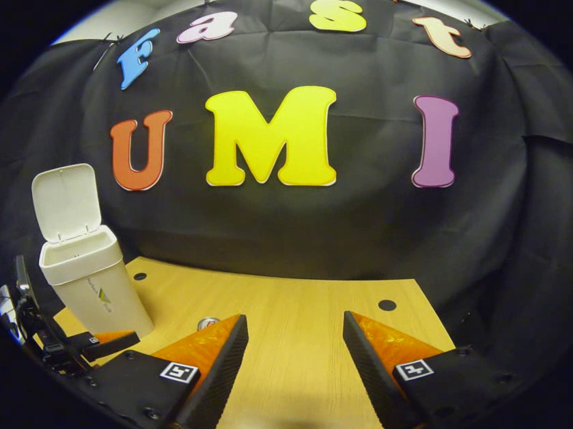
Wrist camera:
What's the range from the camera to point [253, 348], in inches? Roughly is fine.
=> 16 inches
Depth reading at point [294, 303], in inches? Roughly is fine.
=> 22 inches
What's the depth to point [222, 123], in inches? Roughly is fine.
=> 21 inches
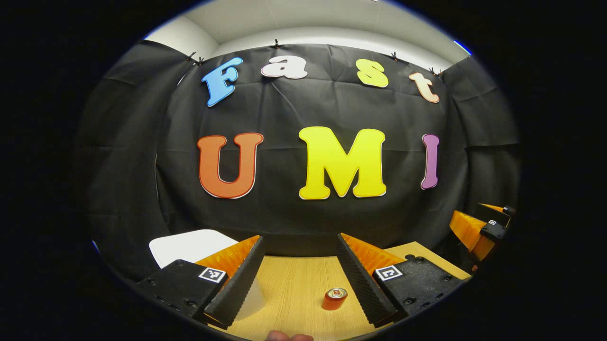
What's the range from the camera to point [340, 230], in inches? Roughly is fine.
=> 22 inches
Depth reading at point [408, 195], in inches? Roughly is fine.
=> 21 inches
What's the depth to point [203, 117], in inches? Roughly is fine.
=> 23 inches
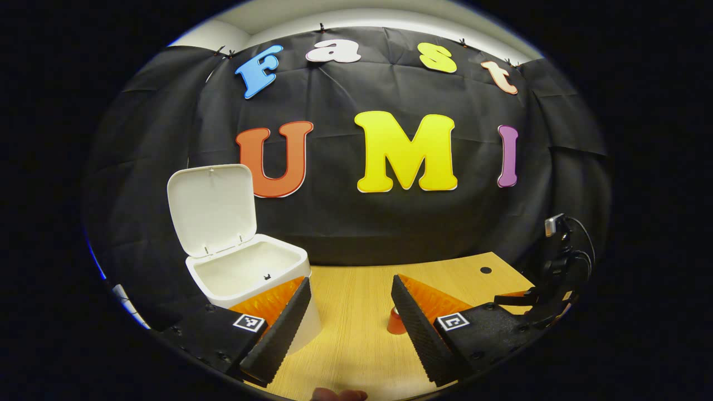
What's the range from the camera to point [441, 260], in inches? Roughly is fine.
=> 26 inches
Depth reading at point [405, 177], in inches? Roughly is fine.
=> 22 inches
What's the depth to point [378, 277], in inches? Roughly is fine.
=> 24 inches
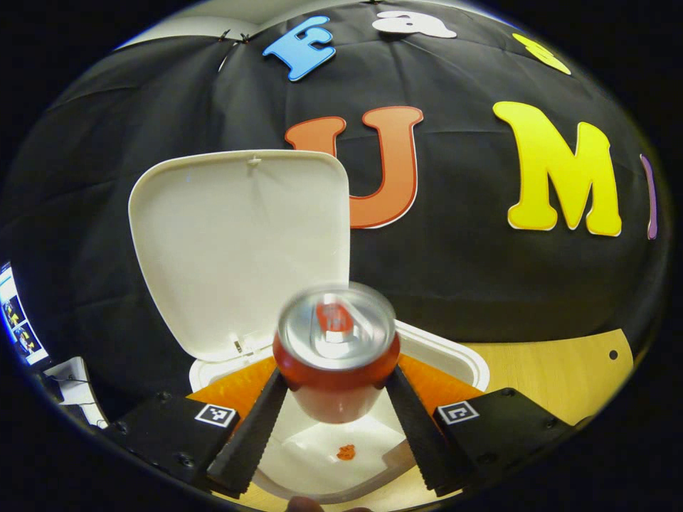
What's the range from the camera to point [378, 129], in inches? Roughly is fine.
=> 16 inches
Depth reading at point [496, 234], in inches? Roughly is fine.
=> 14 inches
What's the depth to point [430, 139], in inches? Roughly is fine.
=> 15 inches
